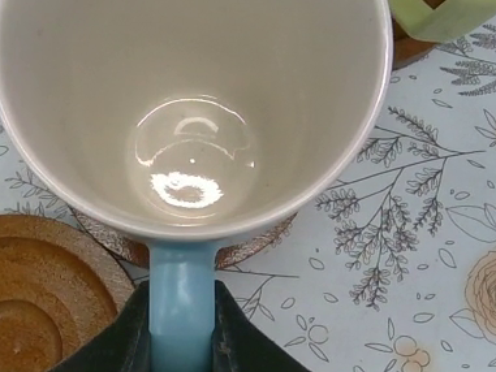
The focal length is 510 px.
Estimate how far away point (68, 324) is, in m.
0.203
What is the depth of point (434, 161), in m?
0.223
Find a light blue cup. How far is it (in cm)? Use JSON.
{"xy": [192, 57], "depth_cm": 15.1}
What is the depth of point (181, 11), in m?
0.138
